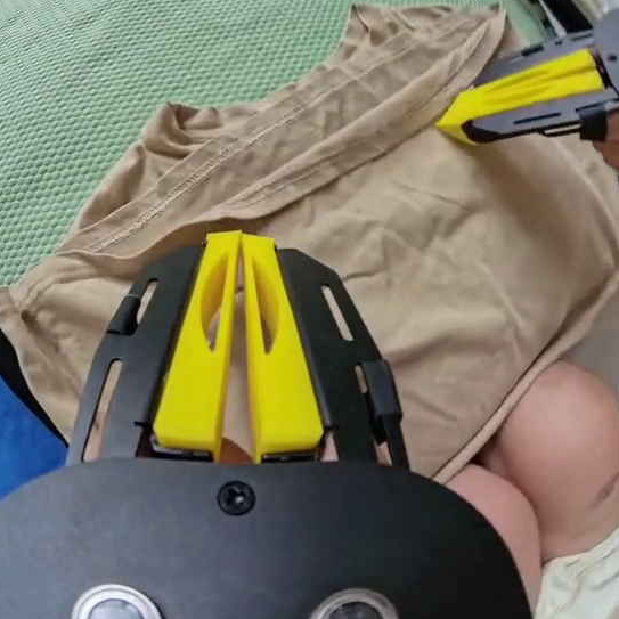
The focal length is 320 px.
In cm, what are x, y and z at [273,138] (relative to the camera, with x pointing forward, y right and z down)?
(21.4, -2.4, -12.6)

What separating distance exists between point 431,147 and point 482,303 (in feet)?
0.439

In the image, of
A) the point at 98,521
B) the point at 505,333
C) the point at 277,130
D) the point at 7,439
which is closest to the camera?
the point at 98,521

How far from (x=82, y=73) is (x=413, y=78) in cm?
30.0

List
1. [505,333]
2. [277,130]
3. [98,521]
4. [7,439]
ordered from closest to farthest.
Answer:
1. [98,521]
2. [7,439]
3. [277,130]
4. [505,333]

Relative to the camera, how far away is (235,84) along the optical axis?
0.208m

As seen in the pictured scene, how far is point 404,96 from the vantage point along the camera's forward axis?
23.7cm

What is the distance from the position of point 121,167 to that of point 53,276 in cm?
9.3

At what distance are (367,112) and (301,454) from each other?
0.836 feet

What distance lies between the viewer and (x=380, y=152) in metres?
0.234

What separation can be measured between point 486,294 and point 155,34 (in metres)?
0.360

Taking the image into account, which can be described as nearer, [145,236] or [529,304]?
[145,236]

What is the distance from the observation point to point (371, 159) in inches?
9.15

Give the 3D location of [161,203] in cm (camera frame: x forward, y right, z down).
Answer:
(19.4, -10.0, -7.1)

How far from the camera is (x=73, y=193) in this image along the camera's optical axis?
7.17 inches

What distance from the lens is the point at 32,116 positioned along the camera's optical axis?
0.545ft

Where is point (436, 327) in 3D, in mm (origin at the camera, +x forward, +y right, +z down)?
(237, 95, 16)

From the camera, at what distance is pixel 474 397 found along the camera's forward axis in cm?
24.8

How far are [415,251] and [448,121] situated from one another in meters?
0.117

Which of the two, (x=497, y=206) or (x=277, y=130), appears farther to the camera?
(x=497, y=206)

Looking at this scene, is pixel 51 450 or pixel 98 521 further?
pixel 51 450

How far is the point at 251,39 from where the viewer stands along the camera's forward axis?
21.1 cm

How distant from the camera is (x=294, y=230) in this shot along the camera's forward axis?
219 millimetres
